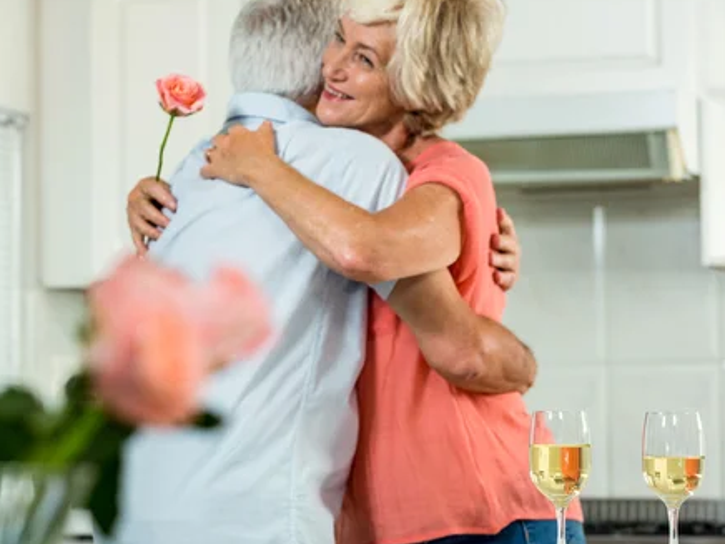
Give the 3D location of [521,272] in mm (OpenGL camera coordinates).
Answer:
(381, 0, -3950)

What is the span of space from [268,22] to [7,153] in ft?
6.89

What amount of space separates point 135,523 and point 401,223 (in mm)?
460

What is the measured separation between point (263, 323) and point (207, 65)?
3.28 m

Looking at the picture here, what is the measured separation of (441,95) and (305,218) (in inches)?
12.8

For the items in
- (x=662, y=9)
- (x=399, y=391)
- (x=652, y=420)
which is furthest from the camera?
(x=662, y=9)

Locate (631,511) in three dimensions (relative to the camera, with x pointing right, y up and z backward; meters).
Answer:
(0.61, -0.54, -3.73)

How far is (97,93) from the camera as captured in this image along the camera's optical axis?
12.6ft

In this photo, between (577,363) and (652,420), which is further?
(577,363)

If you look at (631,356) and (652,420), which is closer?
(652,420)

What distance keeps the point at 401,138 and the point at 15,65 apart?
2.04m

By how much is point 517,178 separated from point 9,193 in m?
1.27

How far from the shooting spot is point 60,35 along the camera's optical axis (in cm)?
403

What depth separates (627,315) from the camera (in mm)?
3883

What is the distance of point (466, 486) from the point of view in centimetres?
201

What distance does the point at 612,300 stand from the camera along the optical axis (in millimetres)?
3895

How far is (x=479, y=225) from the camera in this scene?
2.05 meters

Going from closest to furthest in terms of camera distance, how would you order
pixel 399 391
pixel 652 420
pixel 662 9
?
pixel 652 420
pixel 399 391
pixel 662 9

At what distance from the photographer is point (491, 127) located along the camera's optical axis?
11.4 feet

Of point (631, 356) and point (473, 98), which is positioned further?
point (631, 356)

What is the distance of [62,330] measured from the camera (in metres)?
4.13

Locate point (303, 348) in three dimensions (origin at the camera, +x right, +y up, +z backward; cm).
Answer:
(-7, -9, -195)

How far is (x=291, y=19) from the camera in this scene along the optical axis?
208 cm
